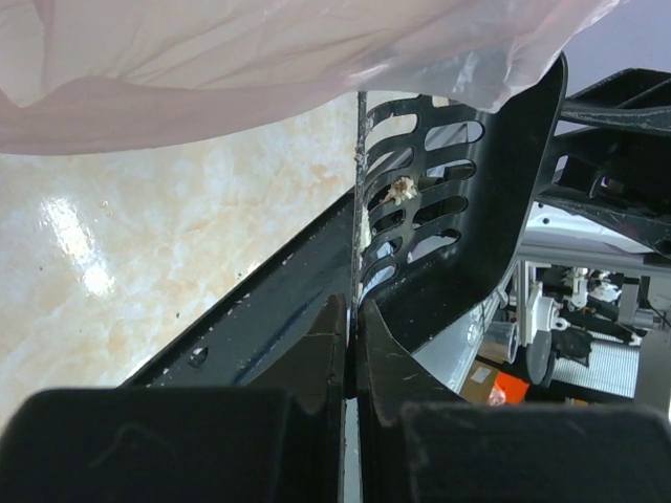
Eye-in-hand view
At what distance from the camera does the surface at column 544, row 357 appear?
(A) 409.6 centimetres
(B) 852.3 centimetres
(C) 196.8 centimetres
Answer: C
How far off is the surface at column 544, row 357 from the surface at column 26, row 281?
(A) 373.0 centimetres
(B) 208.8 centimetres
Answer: B
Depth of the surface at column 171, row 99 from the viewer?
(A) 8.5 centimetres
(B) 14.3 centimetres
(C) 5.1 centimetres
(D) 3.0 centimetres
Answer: A
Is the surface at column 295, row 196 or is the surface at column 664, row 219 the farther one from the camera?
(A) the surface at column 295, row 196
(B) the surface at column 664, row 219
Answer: A
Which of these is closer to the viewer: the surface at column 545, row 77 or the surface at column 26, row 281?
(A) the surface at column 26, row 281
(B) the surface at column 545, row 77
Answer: B
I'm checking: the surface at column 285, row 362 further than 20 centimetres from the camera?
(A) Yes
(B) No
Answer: B
